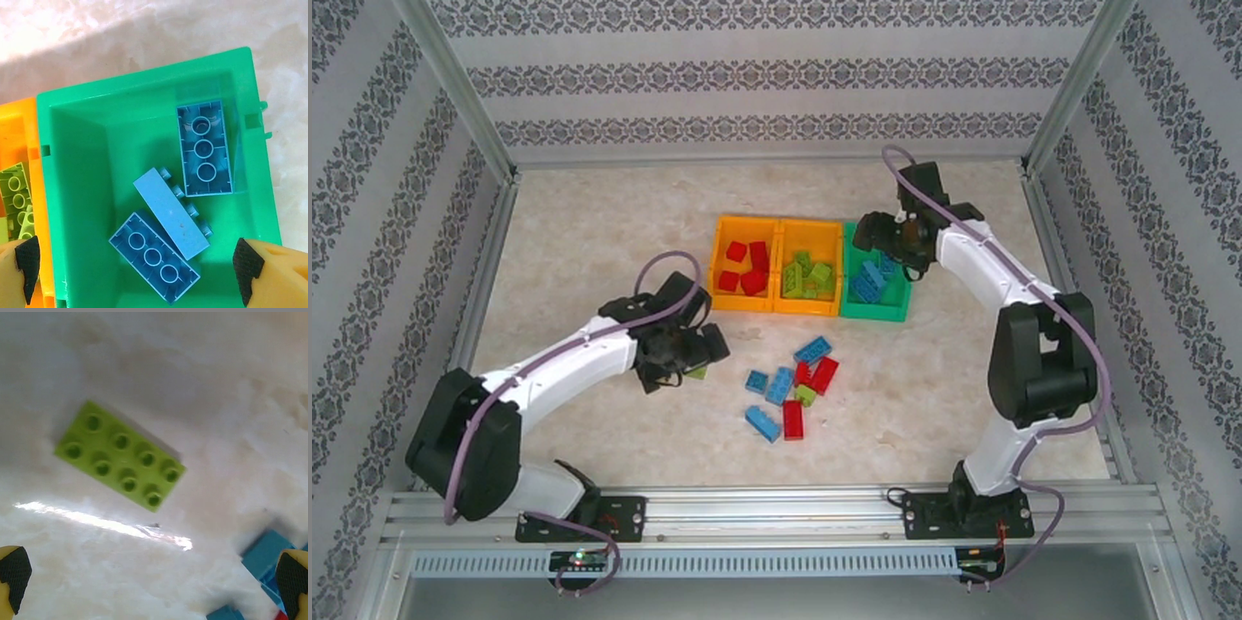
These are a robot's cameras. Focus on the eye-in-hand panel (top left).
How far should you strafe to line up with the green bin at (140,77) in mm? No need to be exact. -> right: 3
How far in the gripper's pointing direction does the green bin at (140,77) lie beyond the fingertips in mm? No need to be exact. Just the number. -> 69
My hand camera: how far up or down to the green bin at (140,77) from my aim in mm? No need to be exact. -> up: 52
